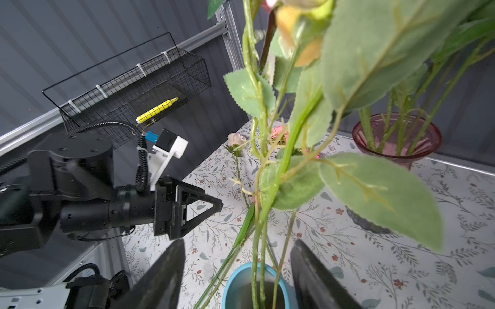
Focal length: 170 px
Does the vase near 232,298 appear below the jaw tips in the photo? Yes.
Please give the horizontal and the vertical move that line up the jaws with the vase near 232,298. 0.9cm to the left and 14.3cm down, then it's aligned.
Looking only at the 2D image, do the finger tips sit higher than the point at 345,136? No.
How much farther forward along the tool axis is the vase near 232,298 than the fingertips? Looks like 4.6cm.
